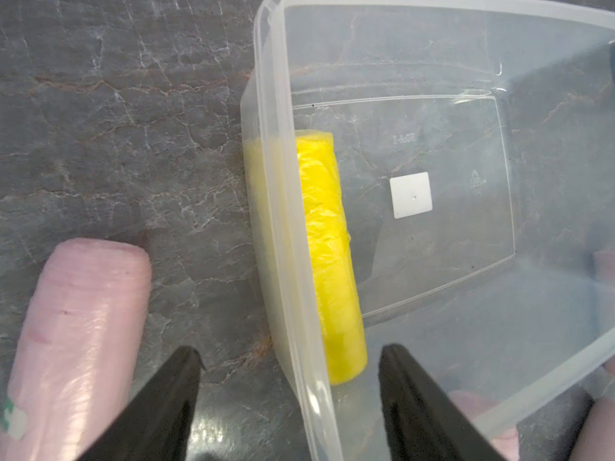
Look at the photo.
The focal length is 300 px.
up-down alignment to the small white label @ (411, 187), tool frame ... Down 2.2 centimeters.
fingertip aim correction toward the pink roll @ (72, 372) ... Left 8.5 centimeters, down 2.8 centimeters.
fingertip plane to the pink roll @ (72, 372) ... 1.5 centimeters.
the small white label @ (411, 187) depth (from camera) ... 24.7 centimeters.
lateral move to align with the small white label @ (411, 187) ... Right 10.5 centimeters.
